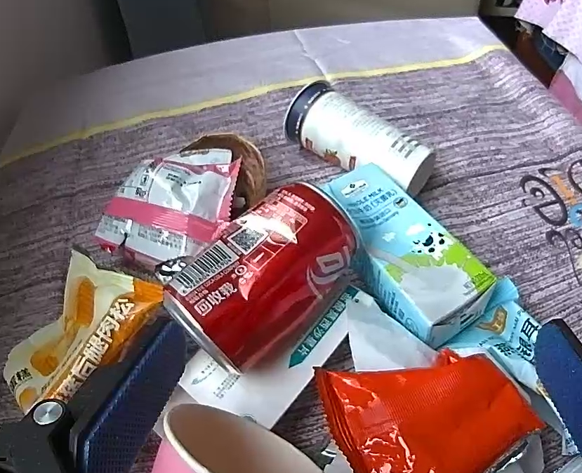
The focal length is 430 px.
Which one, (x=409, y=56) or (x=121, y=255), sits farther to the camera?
(x=409, y=56)

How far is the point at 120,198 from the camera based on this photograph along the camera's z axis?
0.274 meters

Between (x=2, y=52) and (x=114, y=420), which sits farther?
(x=2, y=52)

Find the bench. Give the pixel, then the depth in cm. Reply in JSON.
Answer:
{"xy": [477, 114], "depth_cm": 36.3}

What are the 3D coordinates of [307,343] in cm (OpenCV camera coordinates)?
(0.8, 5.7, 22.5)

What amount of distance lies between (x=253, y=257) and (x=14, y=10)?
1.867 ft

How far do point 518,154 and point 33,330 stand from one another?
0.415 metres

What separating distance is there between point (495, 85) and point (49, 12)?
0.690m

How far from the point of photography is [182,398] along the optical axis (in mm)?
220

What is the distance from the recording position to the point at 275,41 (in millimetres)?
482

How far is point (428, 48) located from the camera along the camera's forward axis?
17.68 inches

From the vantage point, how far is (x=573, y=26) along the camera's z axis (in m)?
0.602

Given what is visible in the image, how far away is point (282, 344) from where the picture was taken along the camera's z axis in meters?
0.226

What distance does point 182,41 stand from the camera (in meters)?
0.940

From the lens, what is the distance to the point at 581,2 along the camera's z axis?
567 mm

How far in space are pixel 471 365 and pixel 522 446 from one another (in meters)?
0.048

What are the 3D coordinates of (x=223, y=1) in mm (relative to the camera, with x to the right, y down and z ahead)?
(-200, -619, 1026)

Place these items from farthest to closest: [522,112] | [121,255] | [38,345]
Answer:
[522,112]
[121,255]
[38,345]
